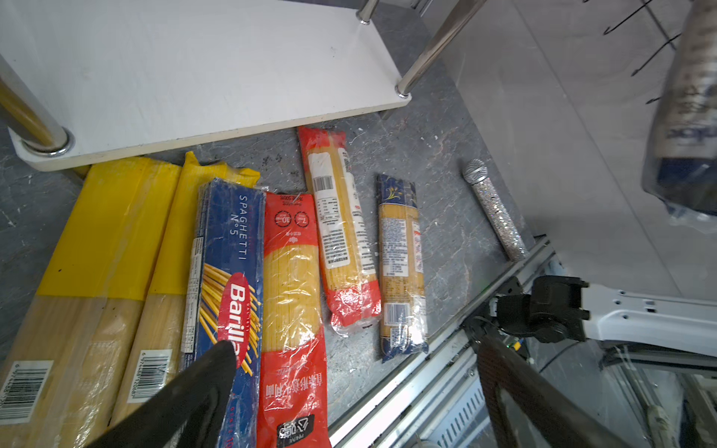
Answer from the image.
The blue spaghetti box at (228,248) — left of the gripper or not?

Yes.

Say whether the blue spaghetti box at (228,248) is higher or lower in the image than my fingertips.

Higher.

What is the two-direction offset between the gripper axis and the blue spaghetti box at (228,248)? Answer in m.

left by 0.130, down by 0.057

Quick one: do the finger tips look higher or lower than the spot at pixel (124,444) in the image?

Higher.

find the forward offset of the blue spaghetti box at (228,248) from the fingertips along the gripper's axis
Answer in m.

0.155

